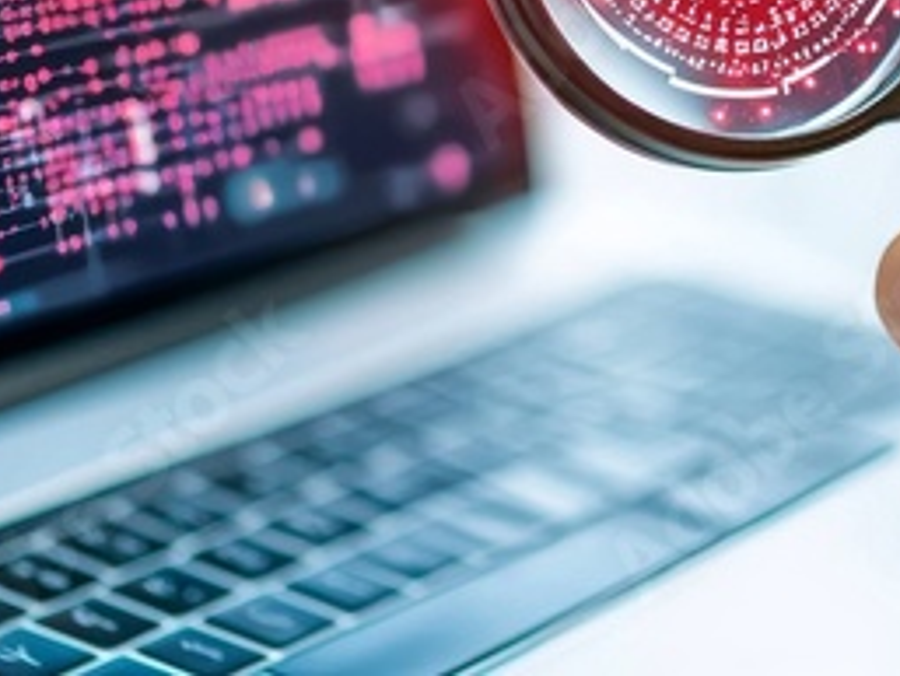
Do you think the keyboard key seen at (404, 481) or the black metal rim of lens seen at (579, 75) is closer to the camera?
black metal rim of lens
